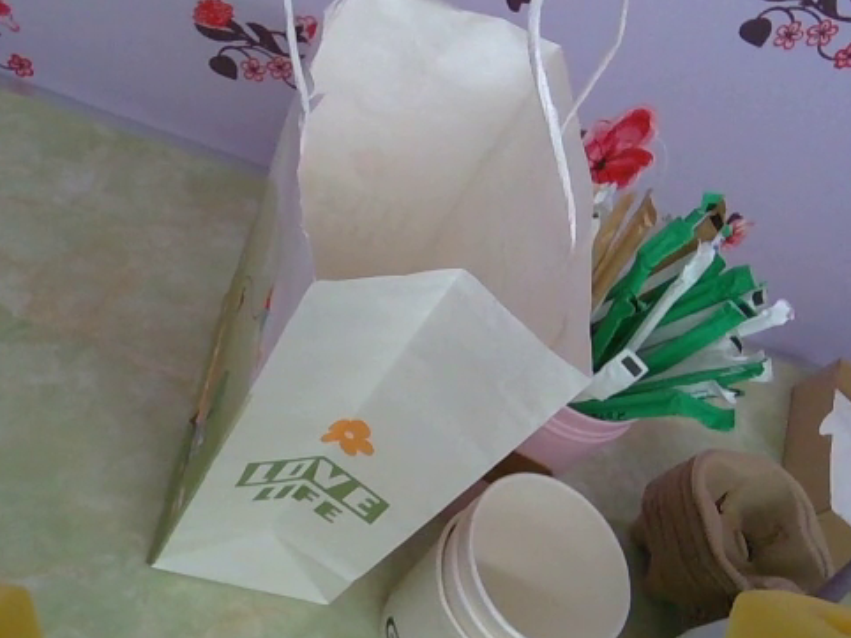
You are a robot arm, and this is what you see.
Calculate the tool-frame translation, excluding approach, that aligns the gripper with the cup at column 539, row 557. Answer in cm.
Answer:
8.6 cm right, 20.6 cm down
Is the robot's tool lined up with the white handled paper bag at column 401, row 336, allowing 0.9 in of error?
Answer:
No
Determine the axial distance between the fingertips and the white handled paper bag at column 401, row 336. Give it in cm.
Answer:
15.0 cm
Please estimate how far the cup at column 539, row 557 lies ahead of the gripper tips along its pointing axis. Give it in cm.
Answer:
21.3 cm
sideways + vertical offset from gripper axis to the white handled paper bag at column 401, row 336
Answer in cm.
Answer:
0.6 cm right, 3.9 cm down
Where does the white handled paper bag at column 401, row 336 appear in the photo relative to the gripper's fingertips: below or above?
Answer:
Above
